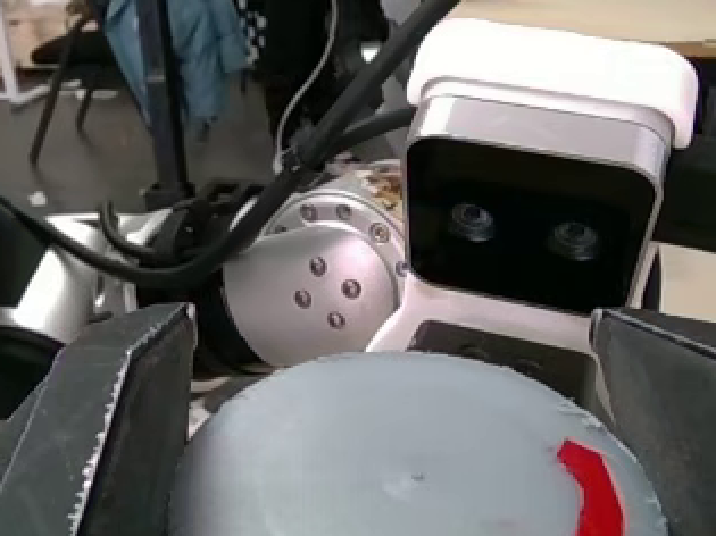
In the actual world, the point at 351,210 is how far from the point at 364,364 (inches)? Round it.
Close to 7 inches.

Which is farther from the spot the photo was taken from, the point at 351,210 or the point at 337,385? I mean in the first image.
The point at 351,210, by depth.

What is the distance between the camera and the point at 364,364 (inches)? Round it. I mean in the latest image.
I'd say 4 inches.

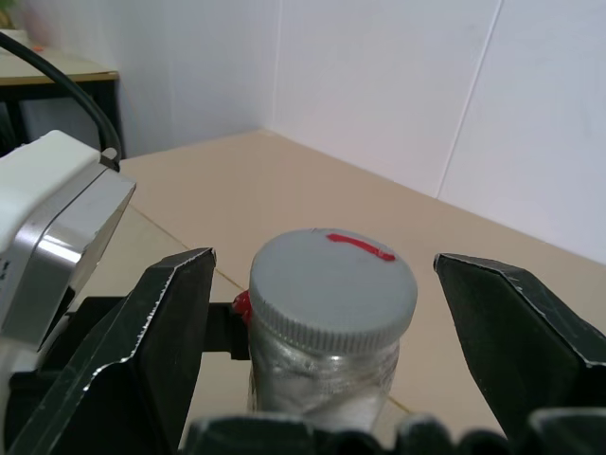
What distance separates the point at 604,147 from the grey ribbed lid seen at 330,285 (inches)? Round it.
Straight line: 22 inches.

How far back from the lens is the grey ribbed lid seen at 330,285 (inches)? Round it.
Around 3 inches.

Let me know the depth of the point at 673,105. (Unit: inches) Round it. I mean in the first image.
It's 6 inches away.

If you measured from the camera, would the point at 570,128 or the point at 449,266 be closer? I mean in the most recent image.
It looks like the point at 449,266 is nearer.

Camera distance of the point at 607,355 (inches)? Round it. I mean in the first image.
4 inches or so.

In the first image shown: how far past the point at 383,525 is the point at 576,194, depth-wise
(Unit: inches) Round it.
Close to 3 inches.

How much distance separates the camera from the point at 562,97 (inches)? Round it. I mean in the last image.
Close to 19 inches.

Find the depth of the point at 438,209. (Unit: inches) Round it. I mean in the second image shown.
Estimated at 22 inches.

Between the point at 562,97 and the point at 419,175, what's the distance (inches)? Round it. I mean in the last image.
Roughly 9 inches in a straight line.

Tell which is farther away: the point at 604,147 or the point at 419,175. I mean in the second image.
The point at 419,175 lies farther out.

